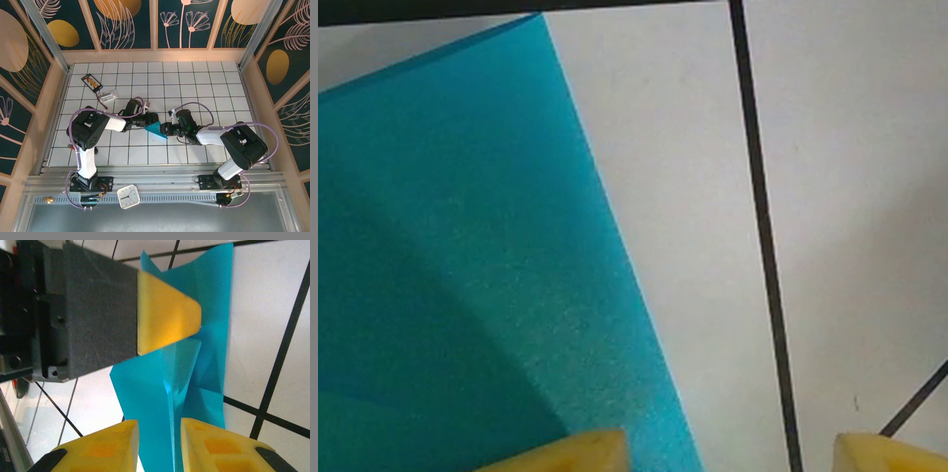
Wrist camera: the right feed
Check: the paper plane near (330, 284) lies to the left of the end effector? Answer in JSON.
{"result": true}
